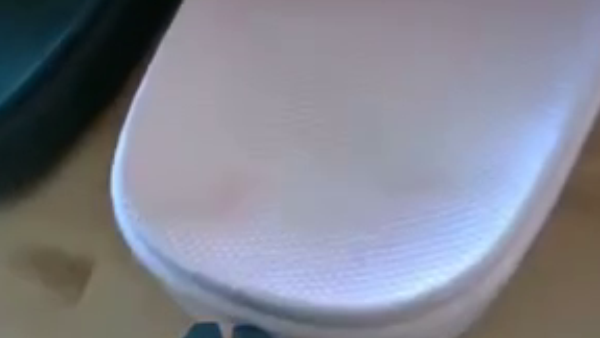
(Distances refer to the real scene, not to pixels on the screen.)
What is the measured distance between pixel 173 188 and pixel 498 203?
56 millimetres

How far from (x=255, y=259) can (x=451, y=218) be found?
3.3cm

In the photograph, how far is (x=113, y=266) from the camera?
148 millimetres

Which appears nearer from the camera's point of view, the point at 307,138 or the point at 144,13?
the point at 307,138

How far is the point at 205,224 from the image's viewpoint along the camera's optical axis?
0.396 feet

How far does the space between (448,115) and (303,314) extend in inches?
1.74

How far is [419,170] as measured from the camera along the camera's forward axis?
0.404 feet

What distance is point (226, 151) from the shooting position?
12.7cm

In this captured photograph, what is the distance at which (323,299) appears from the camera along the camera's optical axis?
0.113 m

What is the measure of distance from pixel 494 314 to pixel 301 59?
62mm

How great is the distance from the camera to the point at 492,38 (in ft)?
0.444

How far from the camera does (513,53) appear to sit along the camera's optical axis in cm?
13.4

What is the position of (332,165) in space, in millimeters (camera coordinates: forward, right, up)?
(125, 5, 0)

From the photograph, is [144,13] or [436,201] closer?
[436,201]

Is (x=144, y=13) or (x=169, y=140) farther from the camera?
(x=144, y=13)

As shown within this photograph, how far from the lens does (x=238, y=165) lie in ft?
0.413

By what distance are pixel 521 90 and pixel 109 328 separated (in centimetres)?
9.4

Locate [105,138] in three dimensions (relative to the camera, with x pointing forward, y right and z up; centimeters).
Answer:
(16.2, -4.8, 0.8)

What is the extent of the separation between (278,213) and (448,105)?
0.036 metres

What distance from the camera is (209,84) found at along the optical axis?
0.134m

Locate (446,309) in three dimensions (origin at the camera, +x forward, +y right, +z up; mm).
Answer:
(120, 24, -24)
